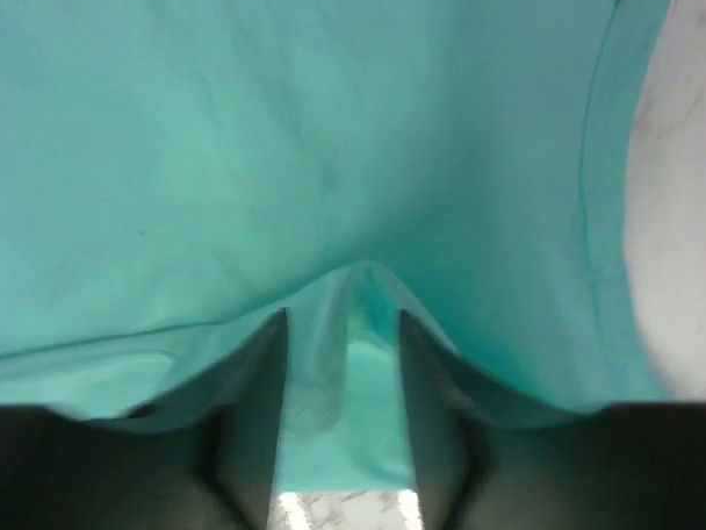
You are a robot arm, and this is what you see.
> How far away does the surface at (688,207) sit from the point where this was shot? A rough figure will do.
about 17 cm
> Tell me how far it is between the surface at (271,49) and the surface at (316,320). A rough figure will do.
about 12 cm
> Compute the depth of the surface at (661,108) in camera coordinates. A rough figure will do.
about 16 cm
